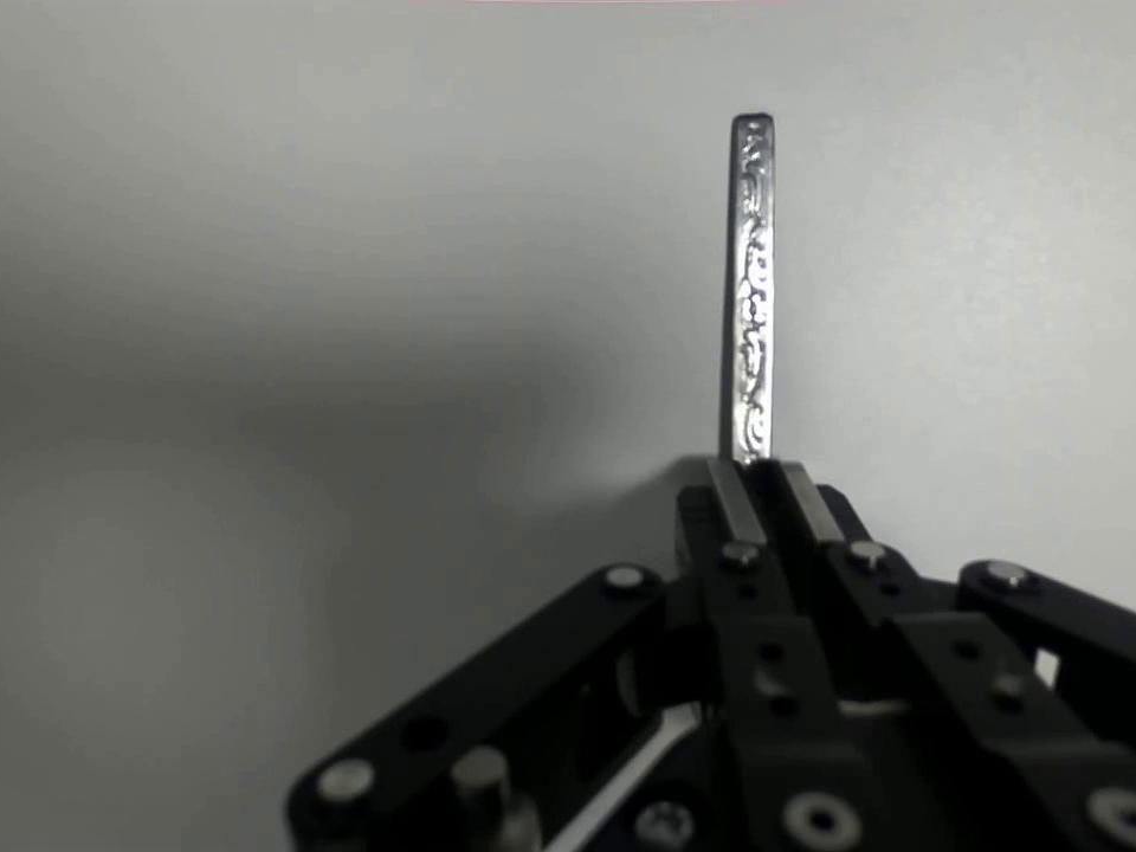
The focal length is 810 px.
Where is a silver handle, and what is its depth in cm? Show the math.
Location: (752, 297)
Opposite edges: (745, 463), (754, 114)
Apparent span = √((754 - 745)² + (463 - 114)²) = 349 px
Real span ≈ 7.1 cm
Distance from the camera = focal length × real span / apparent span = 810 × 7.1 / 349 = 16.5 cm
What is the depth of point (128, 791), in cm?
18.2
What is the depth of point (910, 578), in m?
0.121
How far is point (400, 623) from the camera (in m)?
0.177
